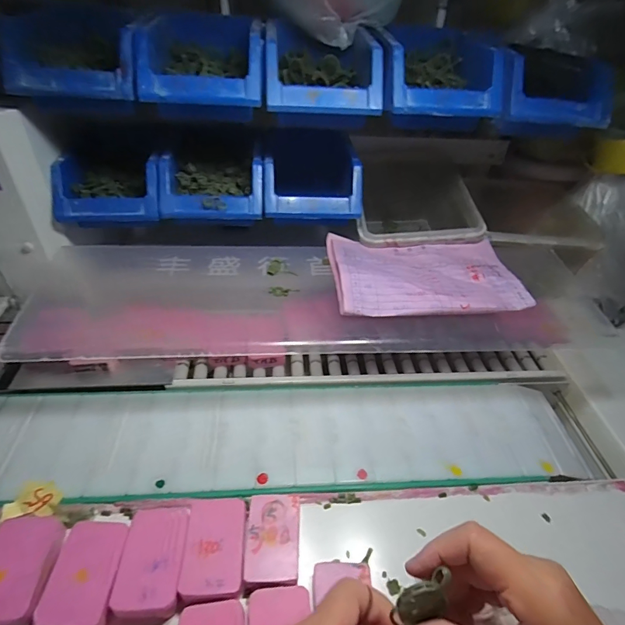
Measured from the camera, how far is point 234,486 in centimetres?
37.6

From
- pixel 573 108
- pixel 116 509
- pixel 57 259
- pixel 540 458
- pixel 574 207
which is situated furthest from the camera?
pixel 574 207

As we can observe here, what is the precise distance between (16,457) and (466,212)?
0.586 m

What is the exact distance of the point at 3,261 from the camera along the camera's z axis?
0.500 metres

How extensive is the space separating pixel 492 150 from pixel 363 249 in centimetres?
31.7

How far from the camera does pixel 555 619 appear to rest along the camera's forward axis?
0.638ft

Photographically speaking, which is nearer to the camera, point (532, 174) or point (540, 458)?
point (540, 458)

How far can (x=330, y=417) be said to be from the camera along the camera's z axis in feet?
1.431

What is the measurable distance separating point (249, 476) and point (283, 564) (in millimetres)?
84

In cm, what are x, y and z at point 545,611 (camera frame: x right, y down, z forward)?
(11.4, 14.6, 19.7)

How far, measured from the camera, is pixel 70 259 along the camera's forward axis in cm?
51.2

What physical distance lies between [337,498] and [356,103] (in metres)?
0.403

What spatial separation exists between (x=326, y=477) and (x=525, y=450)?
21.4cm

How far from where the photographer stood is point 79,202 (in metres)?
0.491

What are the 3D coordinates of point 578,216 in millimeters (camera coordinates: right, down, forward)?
(402, -145, 608)

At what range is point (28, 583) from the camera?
11.70 inches

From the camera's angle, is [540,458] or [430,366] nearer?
[540,458]

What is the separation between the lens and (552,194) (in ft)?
2.129

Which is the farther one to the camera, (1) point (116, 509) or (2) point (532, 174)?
(2) point (532, 174)

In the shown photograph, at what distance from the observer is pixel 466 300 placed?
43.3 centimetres

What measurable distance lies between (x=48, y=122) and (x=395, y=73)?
394 millimetres

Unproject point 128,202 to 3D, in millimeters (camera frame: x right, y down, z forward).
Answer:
(-225, -135, 494)

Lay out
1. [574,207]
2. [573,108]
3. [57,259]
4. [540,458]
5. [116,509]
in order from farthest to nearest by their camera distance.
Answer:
[574,207] → [57,259] → [573,108] → [540,458] → [116,509]
